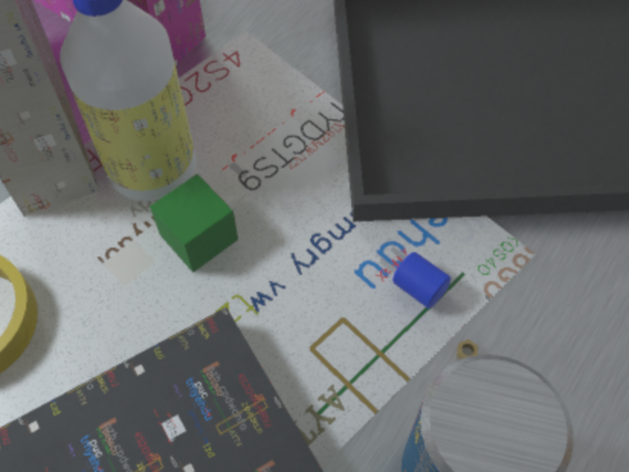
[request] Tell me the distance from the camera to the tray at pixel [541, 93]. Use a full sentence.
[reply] Measured from the camera, the tray at pixel [541, 93] is 61.9 cm away.
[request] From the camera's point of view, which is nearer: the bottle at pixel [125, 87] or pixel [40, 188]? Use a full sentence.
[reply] Of the two, the bottle at pixel [125, 87] and pixel [40, 188], the one nearest the camera is the bottle at pixel [125, 87].
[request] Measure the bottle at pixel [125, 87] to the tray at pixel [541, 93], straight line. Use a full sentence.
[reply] Measured point to point, the bottle at pixel [125, 87] and the tray at pixel [541, 93] are 33.7 cm apart.
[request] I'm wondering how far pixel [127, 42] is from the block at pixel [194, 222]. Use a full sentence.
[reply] distance from the block at pixel [194, 222] to pixel [127, 42] is roughly 12.8 cm
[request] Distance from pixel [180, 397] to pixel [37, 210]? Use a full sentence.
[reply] The segment joining pixel [37, 210] and pixel [180, 397] has a length of 19.8 cm.
